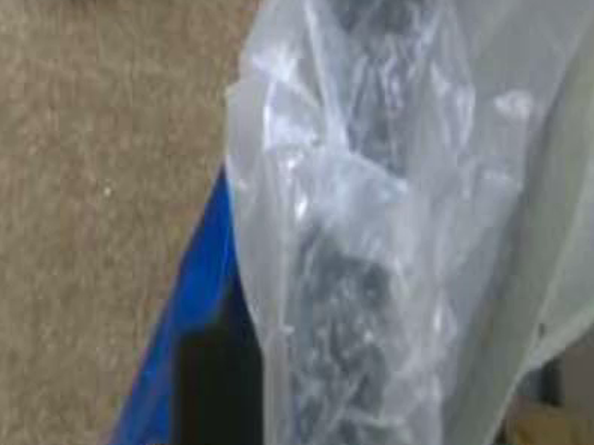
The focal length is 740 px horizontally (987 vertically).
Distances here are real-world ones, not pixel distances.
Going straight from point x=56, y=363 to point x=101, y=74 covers 13.6 centimetres.
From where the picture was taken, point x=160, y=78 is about 43.8 centimetres away.
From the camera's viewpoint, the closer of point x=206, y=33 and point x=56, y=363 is point x=56, y=363.
